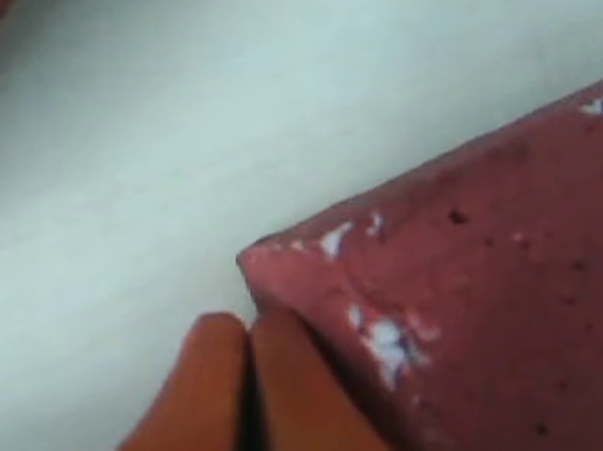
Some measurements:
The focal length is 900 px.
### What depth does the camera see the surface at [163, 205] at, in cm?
14.3 cm

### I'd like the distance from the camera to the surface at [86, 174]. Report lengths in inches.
5.5 in

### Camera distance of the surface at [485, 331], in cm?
10.1 cm

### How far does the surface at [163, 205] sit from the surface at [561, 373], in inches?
2.7 in

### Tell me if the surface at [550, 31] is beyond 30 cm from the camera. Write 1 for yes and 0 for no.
0

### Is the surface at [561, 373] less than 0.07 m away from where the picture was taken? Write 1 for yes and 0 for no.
0

